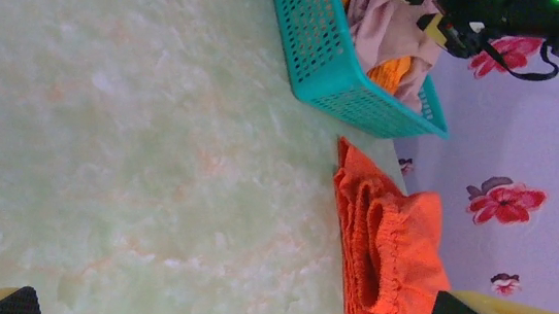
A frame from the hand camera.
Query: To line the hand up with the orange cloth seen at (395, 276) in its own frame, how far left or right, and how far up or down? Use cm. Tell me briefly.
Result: Go 19.1 cm right and 28.3 cm down.
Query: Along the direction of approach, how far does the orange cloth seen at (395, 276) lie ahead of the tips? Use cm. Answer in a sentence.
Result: In the pointing direction, the distance still to close between the jaws and the orange cloth seen at (395, 276) is 28.4 cm.
